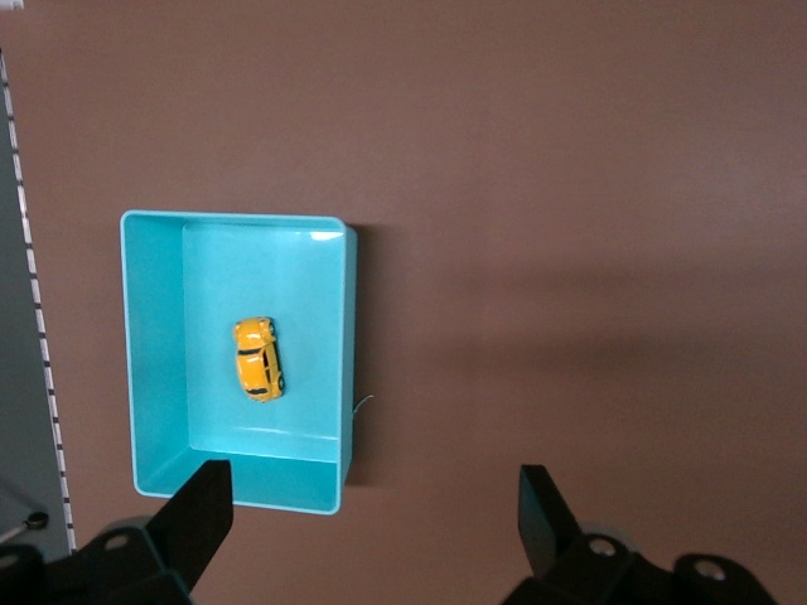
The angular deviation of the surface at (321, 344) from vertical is 88 deg.
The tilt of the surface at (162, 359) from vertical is 6 deg.
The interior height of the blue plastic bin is 9.2 cm.
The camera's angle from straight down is 9 deg.
